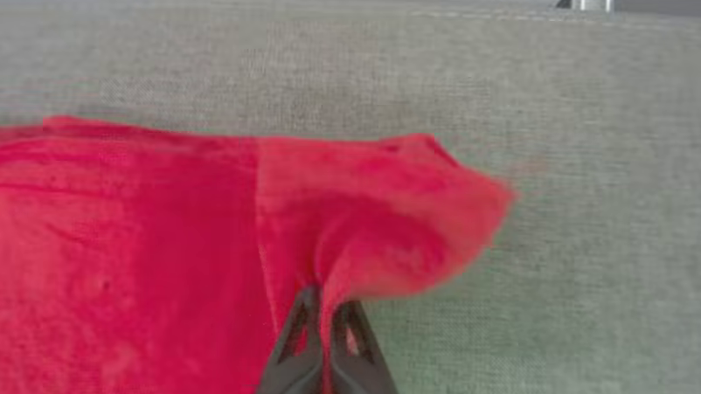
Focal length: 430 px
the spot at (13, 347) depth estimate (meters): 0.14
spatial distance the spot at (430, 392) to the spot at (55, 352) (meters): 0.13
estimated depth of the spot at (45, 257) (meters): 0.14
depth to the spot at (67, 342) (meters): 0.14
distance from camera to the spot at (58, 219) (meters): 0.14
